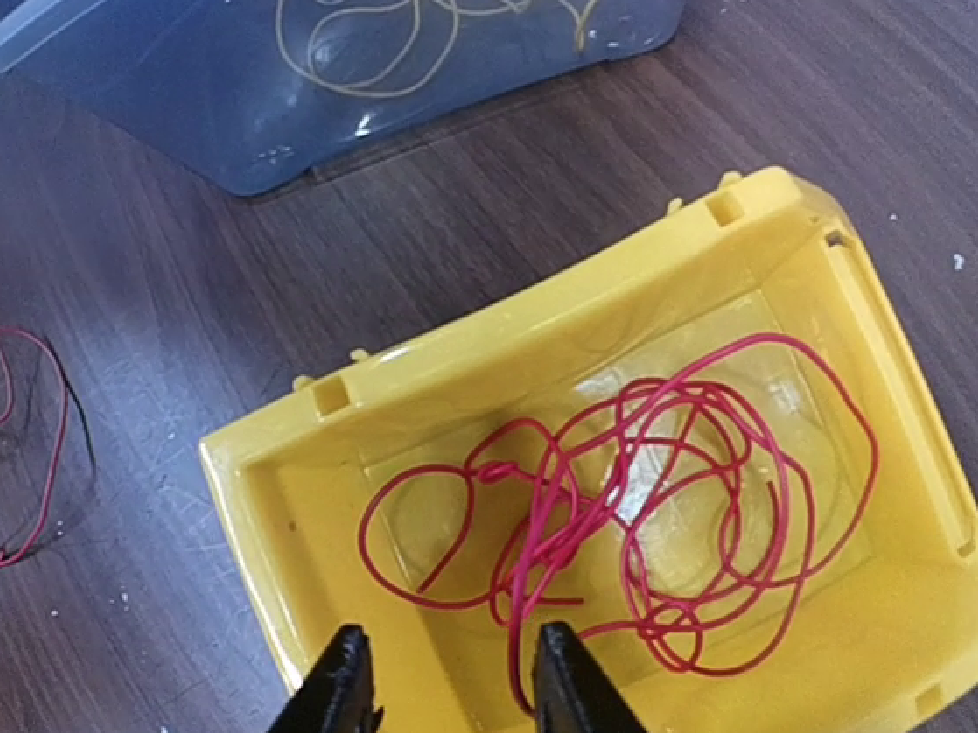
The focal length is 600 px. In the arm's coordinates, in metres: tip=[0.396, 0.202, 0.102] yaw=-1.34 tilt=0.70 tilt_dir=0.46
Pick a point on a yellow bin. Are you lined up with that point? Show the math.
Yellow bin: at (887, 641)
Spot straight below the gripper: (504, 583)
Gap right in the image: about 0.098 m
Gap up in the image: about -0.016 m
Image right, in the arm's axes = (cos(yaw), sin(yaw)) = (cos(-1.34), sin(-1.34)) = (0.229, -0.973)
Image up, in the arm's axes = (-sin(yaw), cos(yaw)) = (0.973, 0.229)
Move = gap right * image right + gap up * image up = 0.098 * (0.229, -0.973) + (-0.016) * (0.973, 0.229) = (0.007, -0.099) m
New position = tip + move = (0.396, 0.202) + (0.007, -0.099) = (0.403, 0.103) m
Length of the move = sqrt(0.007^2 + (-0.099)^2) = 0.099 m
Lined up (within 0.02 m)? 0.099 >= 0.02, so no
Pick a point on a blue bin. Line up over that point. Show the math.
Blue bin: at (258, 49)
Spot straight below the gripper: (504, 583)
Gap right in the image: about -0.052 m
Gap up in the image: about 0.144 m
Image right, in the arm's axes = (cos(yaw), sin(yaw)) = (cos(-1.34), sin(-1.34)) = (0.229, -0.973)
Image up, in the arm's axes = (-sin(yaw), cos(yaw)) = (0.973, 0.229)
Move = gap right * image right + gap up * image up = -0.052 * (0.229, -0.973) + 0.144 * (0.973, 0.229) = (0.128, 0.084) m
New position = tip + move = (0.396, 0.202) + (0.128, 0.084) = (0.524, 0.286) m
Length of the move = sqrt(0.128^2 + 0.084^2) = 0.153 m
Lined up before the move (within 0.02 m)? 0.153 >= 0.02, so no
